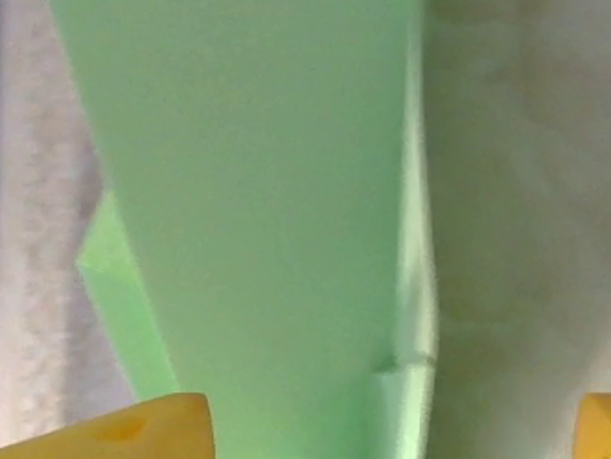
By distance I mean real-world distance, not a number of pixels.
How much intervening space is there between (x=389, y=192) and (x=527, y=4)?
0.040 metres

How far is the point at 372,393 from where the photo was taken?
0.139m

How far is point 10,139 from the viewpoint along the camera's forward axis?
581 mm

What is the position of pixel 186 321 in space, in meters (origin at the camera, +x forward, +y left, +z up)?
(0.129, 0.020, -0.015)

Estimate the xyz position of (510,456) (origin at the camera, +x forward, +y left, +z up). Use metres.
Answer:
(0.122, -0.034, -0.038)

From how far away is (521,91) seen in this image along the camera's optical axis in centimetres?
11.5

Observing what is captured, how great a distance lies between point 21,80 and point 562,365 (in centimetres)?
50.1

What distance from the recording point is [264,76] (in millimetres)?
120

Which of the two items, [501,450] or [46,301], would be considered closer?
[501,450]

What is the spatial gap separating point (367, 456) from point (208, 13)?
0.086 meters

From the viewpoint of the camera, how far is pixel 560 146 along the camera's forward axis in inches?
4.28

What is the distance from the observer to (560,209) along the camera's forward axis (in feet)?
0.359

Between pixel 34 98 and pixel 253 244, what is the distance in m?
0.408

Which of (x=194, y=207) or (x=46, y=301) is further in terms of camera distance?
(x=46, y=301)

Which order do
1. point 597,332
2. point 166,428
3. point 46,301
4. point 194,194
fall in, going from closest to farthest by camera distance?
point 166,428, point 597,332, point 194,194, point 46,301

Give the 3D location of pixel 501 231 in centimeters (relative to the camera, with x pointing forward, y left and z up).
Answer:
(12.1, -3.3, 0.0)

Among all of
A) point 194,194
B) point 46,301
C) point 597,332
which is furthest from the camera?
point 46,301

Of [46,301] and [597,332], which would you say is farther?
[46,301]

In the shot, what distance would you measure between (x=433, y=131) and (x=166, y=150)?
1.92 inches

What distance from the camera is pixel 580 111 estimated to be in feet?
0.343

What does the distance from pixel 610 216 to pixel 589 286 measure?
0.011m

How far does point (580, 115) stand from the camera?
10.5cm

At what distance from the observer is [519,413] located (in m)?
0.119
